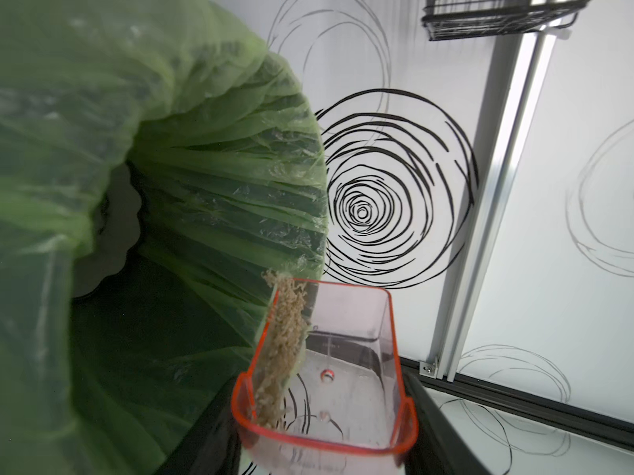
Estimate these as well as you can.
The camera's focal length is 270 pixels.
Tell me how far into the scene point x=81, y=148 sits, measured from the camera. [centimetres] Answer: 6.1cm
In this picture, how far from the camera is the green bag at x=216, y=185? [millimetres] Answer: 234mm
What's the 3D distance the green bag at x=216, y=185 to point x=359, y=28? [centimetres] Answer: 27.2cm
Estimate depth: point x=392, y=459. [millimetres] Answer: 64mm
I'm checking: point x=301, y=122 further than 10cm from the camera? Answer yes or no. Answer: yes
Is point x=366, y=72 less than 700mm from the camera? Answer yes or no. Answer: yes
